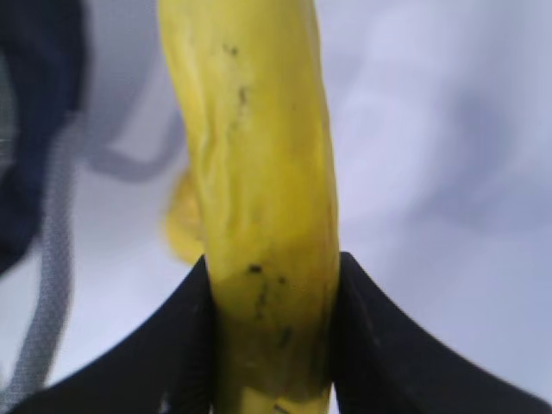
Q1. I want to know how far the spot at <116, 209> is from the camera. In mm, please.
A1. It's 313 mm away.

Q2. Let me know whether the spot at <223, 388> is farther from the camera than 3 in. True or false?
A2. True

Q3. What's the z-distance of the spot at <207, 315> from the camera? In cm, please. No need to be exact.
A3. Around 9 cm.

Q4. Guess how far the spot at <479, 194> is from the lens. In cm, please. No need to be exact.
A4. Estimated at 28 cm.

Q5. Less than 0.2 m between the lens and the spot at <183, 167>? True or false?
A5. False

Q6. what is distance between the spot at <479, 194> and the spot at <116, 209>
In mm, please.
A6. Best guess: 252 mm.

